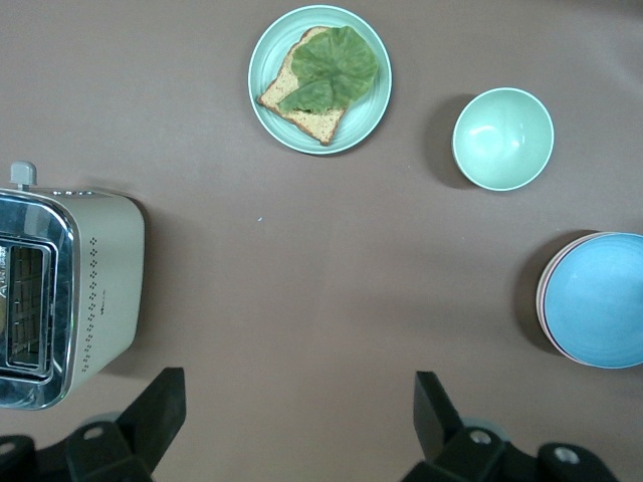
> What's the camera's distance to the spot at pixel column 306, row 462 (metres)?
approximately 0.638 m
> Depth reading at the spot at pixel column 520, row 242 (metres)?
approximately 0.587 m
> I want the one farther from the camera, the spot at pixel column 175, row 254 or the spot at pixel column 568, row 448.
the spot at pixel column 175, row 254
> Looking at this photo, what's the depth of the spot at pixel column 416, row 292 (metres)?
approximately 0.599 m
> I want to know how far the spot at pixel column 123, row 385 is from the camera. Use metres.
approximately 0.625 m
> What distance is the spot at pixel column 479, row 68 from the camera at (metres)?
approximately 0.555 m
